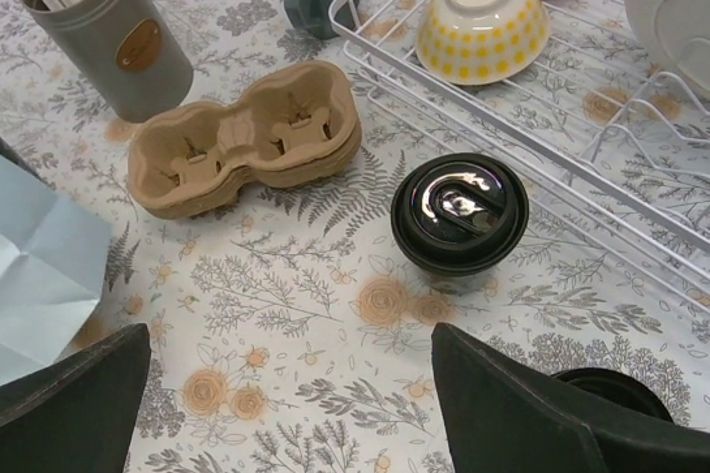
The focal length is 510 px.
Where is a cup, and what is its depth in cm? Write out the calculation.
Location: (112, 33)
Opposite edges: (71, 59), (155, 8)
Span in pixels = sqrt((155 - 71)^2 + (59 - 8)^2) = 98 px
Actual span ≈ 9.6 cm
Distance from the camera = focal length * actual span / span in pixels = 510 * 9.6 / 98 = 50.0 cm
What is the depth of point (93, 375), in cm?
10.9
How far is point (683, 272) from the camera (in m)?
0.384
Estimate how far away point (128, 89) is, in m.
0.535
